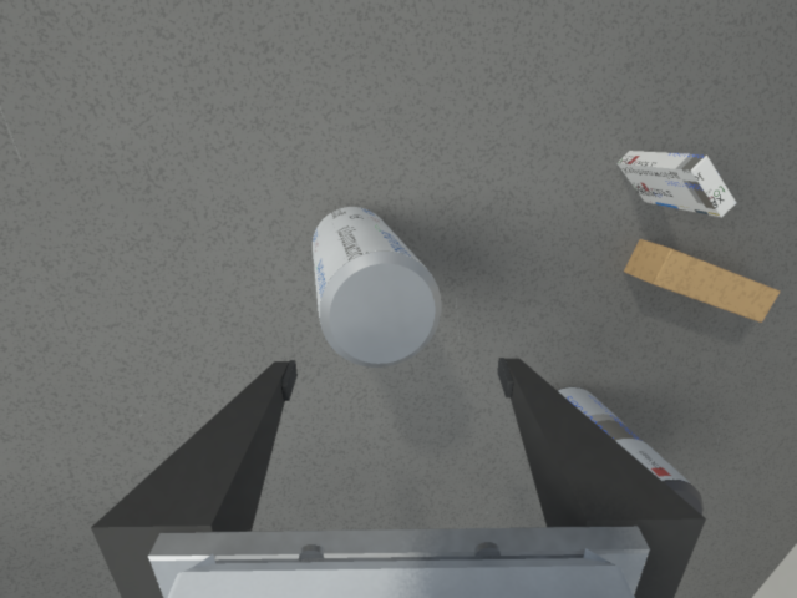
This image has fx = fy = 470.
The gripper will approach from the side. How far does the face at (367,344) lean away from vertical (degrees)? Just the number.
90

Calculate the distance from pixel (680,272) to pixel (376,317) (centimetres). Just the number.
25.7

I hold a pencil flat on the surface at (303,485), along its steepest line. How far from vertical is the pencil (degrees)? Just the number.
90

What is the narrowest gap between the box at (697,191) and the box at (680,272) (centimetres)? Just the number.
2.8

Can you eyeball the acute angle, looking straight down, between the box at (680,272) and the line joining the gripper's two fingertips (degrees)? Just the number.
21

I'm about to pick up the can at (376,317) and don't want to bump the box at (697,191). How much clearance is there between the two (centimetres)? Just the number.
17.3

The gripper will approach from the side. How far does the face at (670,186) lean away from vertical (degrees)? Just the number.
0

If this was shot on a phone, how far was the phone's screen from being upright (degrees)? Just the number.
68

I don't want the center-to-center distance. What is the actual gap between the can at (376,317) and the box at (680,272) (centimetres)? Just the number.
18.9

